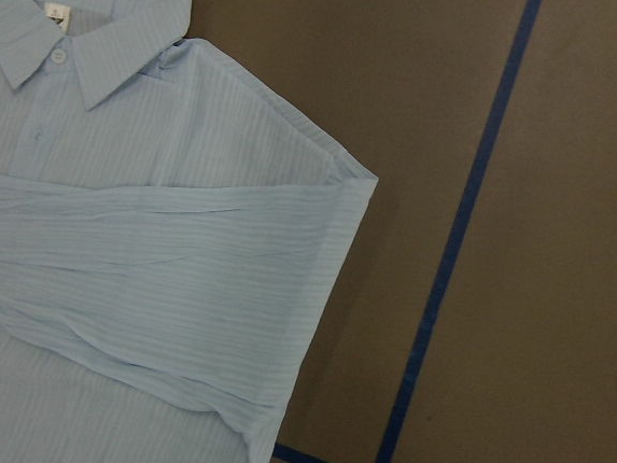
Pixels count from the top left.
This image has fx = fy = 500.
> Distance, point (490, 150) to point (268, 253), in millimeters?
They're about 179 millimeters apart.
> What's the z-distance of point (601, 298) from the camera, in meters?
Around 0.340 meters.
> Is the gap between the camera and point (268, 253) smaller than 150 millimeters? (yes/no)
no
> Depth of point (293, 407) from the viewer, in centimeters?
Approximately 35.4 centimeters.
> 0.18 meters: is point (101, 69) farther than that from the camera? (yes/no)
yes
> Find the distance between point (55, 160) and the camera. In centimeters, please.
Maybe 40.2 centimeters.
